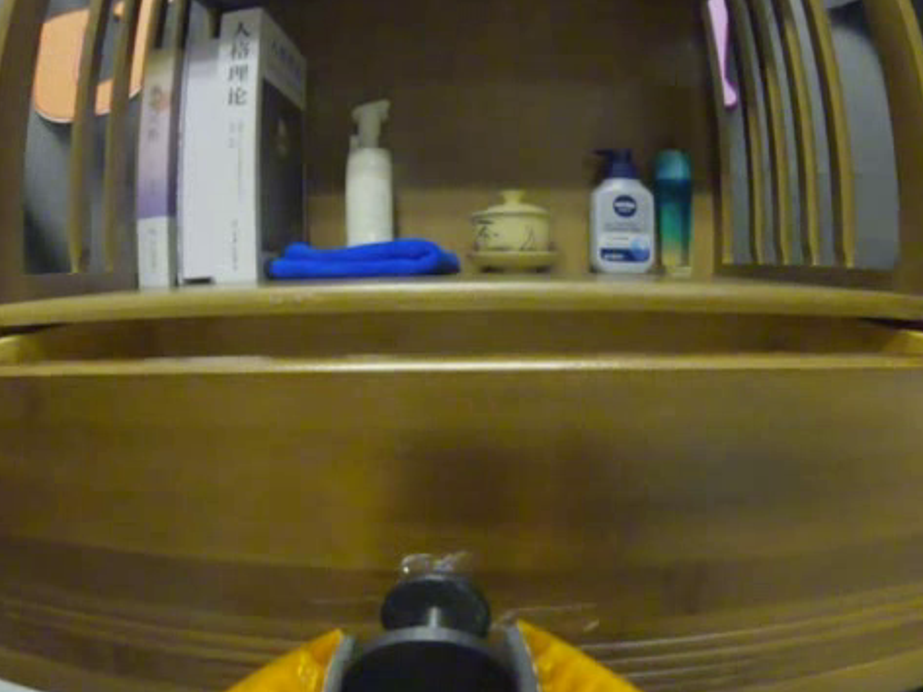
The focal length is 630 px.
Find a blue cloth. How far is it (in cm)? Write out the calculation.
Pixel: (402, 258)
Edge pixels: (271, 261), (455, 257)
Apparent size = sqrt((455 - 271)**2 + (261 - 257)**2) = 184 px
Physical size ~ 14.5 cm
Distance from the camera = focal length * physical size / apparent size = 630 * 14.5 / 184 = 49.6 cm
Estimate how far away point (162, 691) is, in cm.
16.2
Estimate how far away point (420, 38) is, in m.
0.555
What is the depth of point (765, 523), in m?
0.143
